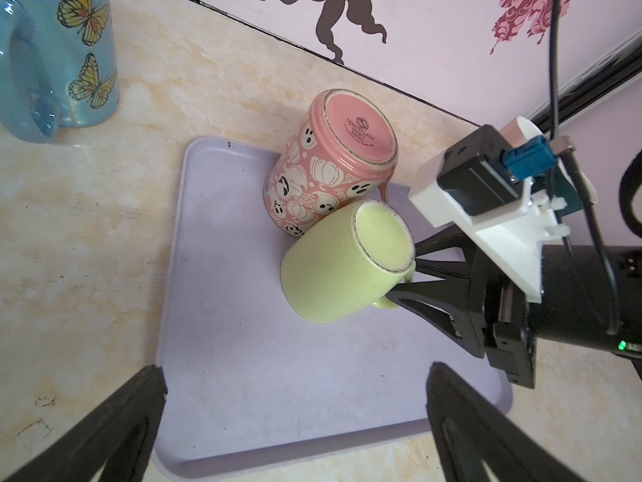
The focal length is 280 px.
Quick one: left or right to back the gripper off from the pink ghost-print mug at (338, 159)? left
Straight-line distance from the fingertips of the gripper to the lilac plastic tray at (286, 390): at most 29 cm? yes
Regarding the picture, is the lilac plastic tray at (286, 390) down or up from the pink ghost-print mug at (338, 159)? down
